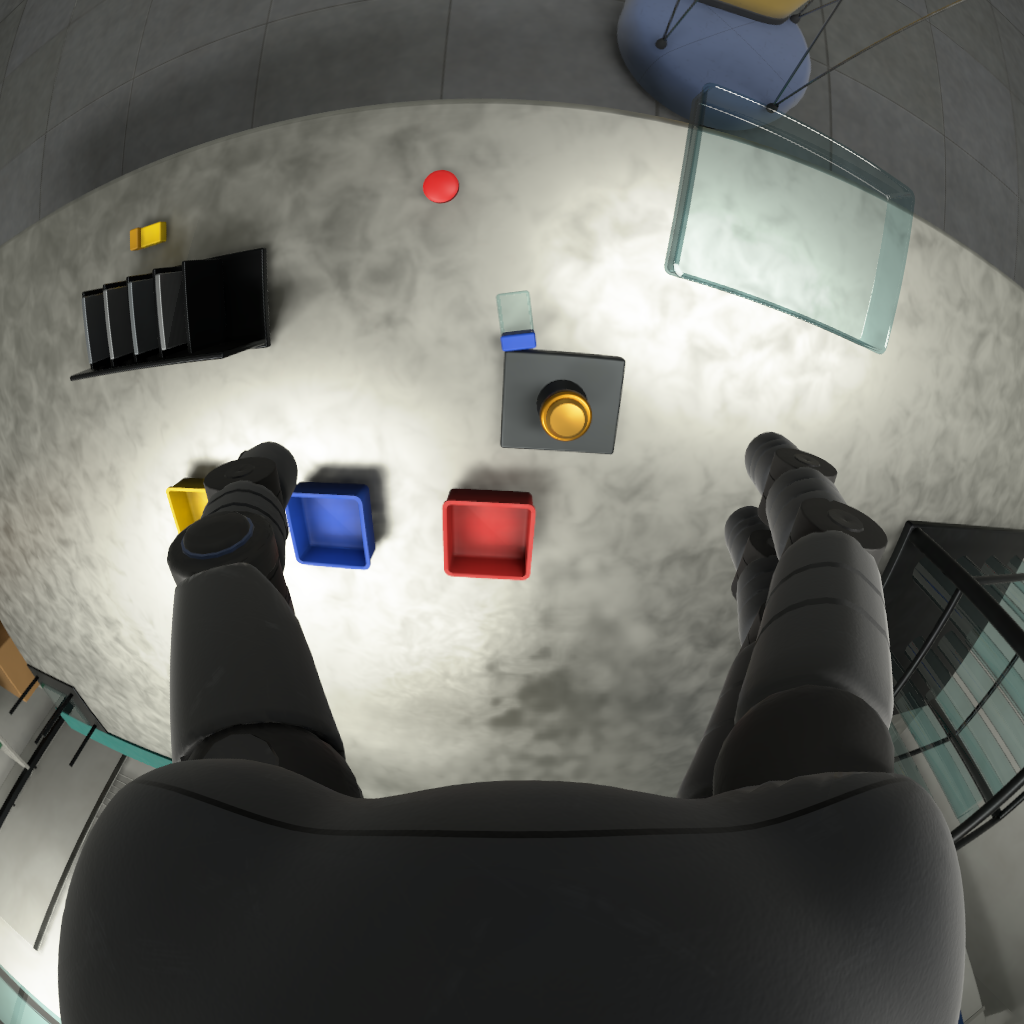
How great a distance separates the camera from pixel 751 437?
55.3 cm

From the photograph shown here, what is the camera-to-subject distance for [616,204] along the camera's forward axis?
1.385ft

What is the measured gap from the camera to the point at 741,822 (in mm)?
30

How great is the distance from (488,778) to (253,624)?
1090 millimetres

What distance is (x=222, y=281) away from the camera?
1.453 feet

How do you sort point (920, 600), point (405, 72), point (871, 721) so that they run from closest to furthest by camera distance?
point (871, 721) < point (920, 600) < point (405, 72)

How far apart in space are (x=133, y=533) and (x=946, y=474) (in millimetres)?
1508

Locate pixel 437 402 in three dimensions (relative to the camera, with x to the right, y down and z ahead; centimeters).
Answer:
(-9.1, -13.4, 54.1)

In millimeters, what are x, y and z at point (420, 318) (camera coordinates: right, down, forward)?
(-107, -225, 492)

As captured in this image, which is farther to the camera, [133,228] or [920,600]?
[920,600]

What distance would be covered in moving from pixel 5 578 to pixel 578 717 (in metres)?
1.68

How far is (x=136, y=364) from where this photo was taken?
0.40 metres

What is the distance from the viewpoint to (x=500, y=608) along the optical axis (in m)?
0.70

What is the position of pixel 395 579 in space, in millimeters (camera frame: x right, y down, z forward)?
(-177, 103, 672)

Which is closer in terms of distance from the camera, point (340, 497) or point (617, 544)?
point (340, 497)

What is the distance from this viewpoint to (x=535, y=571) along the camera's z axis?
2.166ft

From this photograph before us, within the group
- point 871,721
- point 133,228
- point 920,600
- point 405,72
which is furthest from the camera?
point 405,72

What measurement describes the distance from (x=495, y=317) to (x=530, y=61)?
107.5cm

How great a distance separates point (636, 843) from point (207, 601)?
0.255ft

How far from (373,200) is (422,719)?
886 mm

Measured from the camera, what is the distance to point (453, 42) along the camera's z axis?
0.78 m

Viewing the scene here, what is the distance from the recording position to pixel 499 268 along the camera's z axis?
1.520 ft

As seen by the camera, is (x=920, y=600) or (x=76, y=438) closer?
(x=76, y=438)
